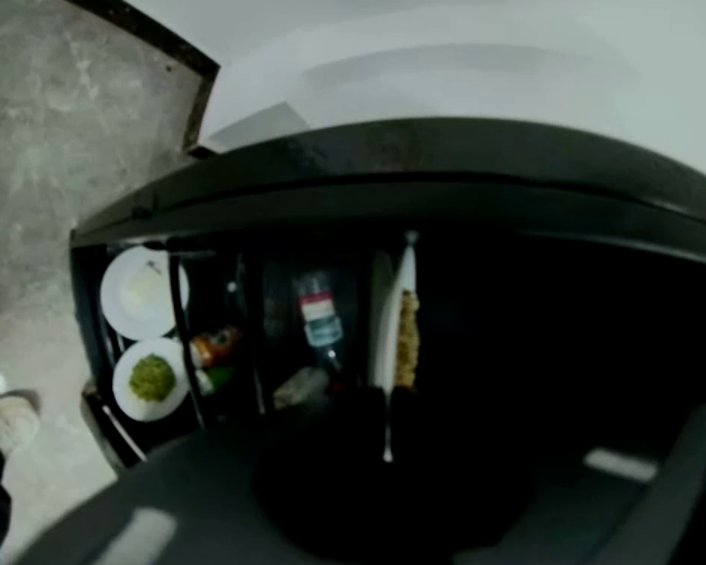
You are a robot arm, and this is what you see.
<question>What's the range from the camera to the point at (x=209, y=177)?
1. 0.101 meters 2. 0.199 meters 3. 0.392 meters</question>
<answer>1</answer>
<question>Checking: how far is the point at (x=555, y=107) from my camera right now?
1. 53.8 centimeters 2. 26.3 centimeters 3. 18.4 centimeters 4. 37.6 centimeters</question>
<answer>2</answer>
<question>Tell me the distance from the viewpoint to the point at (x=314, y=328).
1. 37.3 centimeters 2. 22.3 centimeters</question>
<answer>1</answer>
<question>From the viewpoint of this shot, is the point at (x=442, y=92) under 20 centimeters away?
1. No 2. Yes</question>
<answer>1</answer>
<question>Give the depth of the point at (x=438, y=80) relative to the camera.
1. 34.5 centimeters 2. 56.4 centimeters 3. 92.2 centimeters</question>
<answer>1</answer>
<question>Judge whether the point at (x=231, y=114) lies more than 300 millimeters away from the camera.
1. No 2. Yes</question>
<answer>2</answer>
